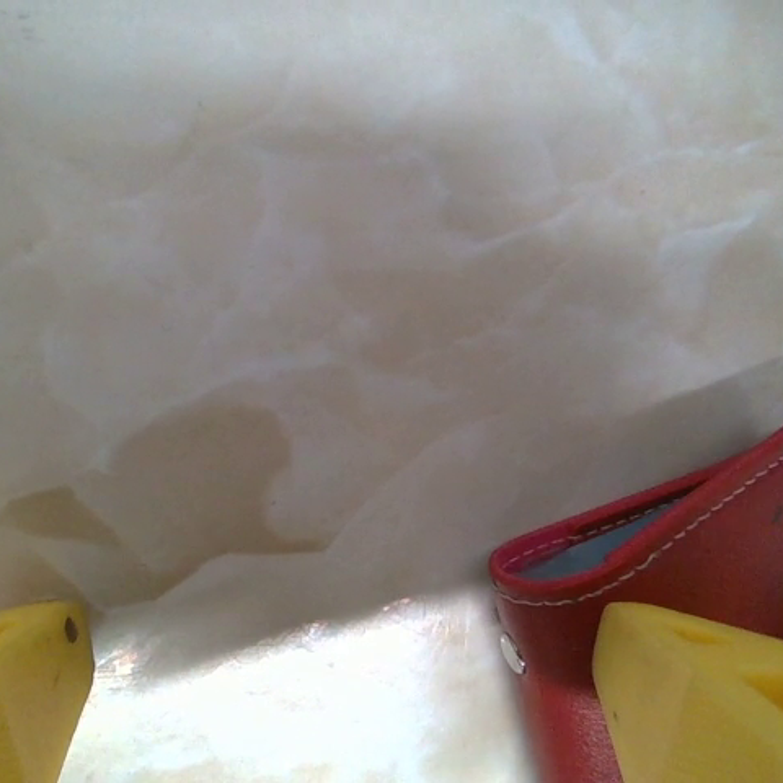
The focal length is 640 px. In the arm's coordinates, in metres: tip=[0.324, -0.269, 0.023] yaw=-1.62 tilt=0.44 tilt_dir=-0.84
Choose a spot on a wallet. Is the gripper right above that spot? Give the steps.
Wallet: at (747, 542)
Where the gripper would land: (322, 601)
Gap right in the picture ≈ 0.067 m
Gap up in the picture ≈ 0.009 m
Picture right, in the arm's axes = (cos(yaw), sin(yaw)) = (cos(-1.62), sin(-1.62)) = (-0.049, -0.999)
Picture up, in the arm's axes = (-sin(yaw), cos(yaw)) = (0.999, -0.049)
Move = gap right × picture right + gap up × picture up = 0.067 × (-0.049, -0.999) + 0.009 × (0.999, -0.049) = (0.006, -0.067) m
Goal = tip + move = (0.324, -0.269) + (0.006, -0.067) = (0.330, -0.336) m
Length of the move = √(0.006² + (-0.067)²) = 0.067 m
Lined up (within 0.02 m)? 0.067 ≥ 0.02, so no
